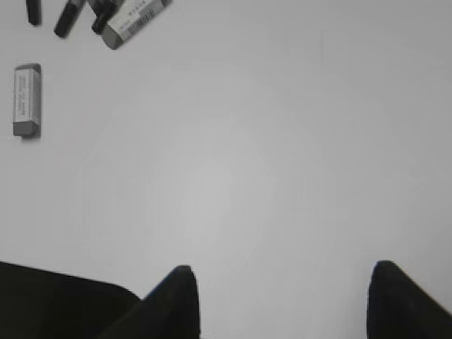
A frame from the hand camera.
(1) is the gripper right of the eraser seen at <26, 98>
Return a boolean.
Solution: true
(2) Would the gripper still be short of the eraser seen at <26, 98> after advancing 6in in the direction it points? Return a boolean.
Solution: true
